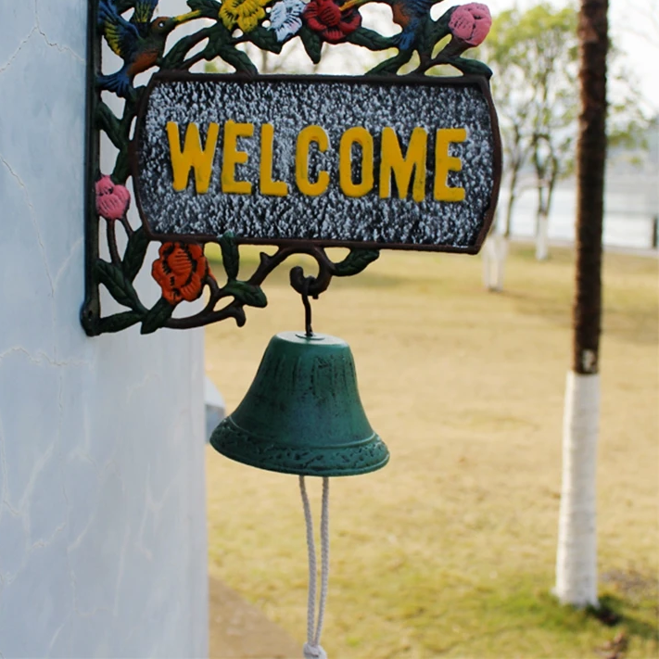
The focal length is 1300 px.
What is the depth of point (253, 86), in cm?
63.2
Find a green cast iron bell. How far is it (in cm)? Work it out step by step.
Location: (303, 413)
Opposite edges: (242, 402), (383, 441)
Apparent size = √((383 − 242)² + (441 − 402)²) = 146 px
Actual size ≈ 7.7 cm
Depth = focal length × actual size / apparent size = 1300 × 7.7 / 146 = 68.6 cm
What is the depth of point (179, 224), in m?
0.64
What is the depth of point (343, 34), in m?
0.62
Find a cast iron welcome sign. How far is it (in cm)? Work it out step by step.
Location: (278, 133)
Opposite edges: (89, 173), (486, 92)
Apparent size = √((486 − 89)² + (173 − 92)²) = 405 px
Actual size ≈ 19.6 cm
Depth = focal length × actual size / apparent size = 1300 × 19.6 / 405 = 62.9 cm
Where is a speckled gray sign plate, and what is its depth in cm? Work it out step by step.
Location: (333, 118)
Opposite edges: (133, 154), (500, 165)
Apparent size = √((500 − 133)² + (165 − 154)²) = 367 px
Actual size ≈ 17.8 cm
Depth = focal length × actual size / apparent size = 1300 × 17.8 / 367 = 63.1 cm
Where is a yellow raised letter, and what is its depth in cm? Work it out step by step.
Location: (234, 158)
Opposite edges: (234, 192), (235, 121)
Apparent size = √((235 − 234)² + (192 − 121)²) = 71 px
Actual size ≈ 3.4 cm
Depth = focal length × actual size / apparent size = 1300 × 3.4 / 71 = 62.3 cm
